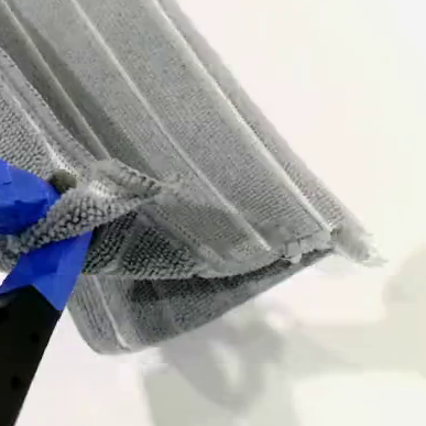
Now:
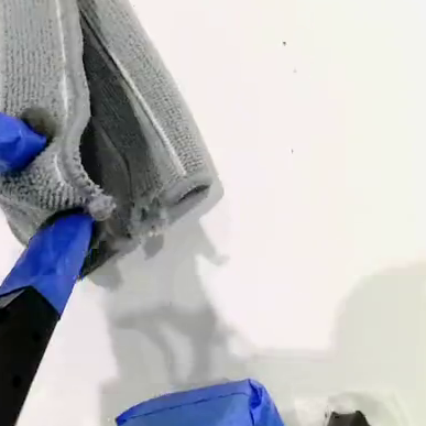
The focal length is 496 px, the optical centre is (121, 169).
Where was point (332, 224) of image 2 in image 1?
out of view
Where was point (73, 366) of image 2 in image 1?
out of view
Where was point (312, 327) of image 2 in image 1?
out of view
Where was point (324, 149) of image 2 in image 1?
out of view
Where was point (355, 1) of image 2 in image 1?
out of view
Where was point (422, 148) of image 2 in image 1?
out of view
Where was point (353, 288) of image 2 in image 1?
out of view
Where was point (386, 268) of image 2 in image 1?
out of view
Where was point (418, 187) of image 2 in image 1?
out of view
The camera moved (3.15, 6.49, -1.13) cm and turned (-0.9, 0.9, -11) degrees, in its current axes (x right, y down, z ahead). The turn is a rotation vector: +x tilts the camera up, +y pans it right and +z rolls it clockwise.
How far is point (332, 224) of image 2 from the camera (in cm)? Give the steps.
Same point in image 1: out of view, so can't triangulate
Estimated depth ≈ 16.2 cm
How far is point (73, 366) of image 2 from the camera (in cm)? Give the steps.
Same point in image 1: out of view, so can't triangulate
Estimated depth ≈ 22.6 cm
